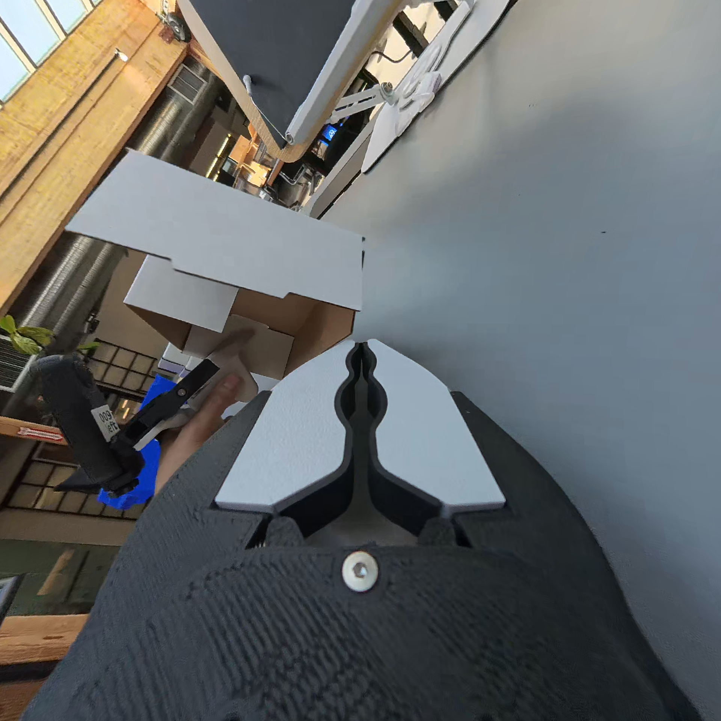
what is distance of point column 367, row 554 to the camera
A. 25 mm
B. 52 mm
B
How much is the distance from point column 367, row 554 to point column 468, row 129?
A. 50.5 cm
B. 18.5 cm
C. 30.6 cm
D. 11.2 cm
C
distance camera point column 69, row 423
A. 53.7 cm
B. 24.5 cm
B
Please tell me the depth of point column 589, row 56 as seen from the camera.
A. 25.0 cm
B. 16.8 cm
B
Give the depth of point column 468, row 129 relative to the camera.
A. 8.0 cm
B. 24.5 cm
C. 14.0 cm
B
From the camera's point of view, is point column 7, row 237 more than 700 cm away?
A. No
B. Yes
A
